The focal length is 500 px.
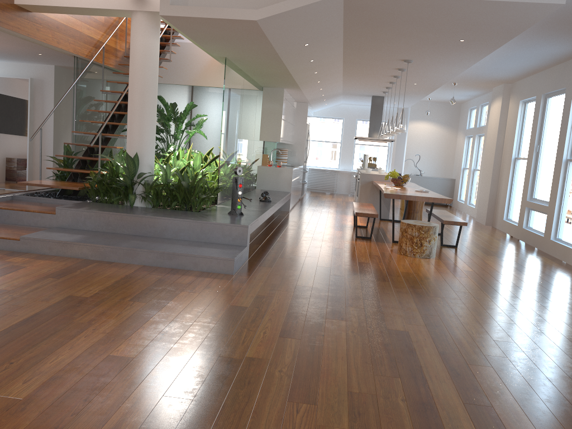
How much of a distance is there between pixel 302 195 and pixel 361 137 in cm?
206

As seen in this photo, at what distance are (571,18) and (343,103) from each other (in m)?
8.89

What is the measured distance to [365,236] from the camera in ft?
23.7

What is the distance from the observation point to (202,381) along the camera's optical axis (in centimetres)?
247

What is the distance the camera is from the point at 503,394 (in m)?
2.60

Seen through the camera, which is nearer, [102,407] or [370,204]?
[102,407]

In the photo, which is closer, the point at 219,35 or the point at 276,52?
the point at 219,35

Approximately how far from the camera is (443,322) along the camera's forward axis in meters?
3.68

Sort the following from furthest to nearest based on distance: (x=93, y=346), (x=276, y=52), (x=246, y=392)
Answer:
(x=276, y=52), (x=93, y=346), (x=246, y=392)

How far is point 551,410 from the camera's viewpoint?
8.10 feet

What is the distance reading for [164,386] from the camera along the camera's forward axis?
2.39 metres

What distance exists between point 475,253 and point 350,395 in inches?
183

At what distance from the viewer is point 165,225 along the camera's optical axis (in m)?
5.17

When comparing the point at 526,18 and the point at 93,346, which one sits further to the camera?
the point at 526,18

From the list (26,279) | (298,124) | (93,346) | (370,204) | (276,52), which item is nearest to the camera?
(93,346)

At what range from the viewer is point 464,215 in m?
11.1

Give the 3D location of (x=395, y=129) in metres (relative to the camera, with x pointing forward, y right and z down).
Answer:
(7.69, 1.69, -1.31)

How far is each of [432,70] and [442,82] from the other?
1.22 m

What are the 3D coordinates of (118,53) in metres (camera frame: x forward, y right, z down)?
(8.34, -2.83, -2.71)

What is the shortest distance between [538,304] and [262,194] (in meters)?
4.08

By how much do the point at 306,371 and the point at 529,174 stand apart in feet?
22.0

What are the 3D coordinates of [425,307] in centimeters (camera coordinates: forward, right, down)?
(401, 113, 75)

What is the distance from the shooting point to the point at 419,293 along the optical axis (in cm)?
441
